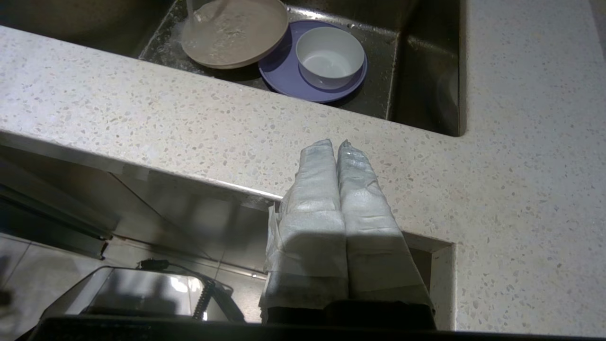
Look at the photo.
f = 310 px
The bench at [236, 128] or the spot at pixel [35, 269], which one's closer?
bench at [236, 128]

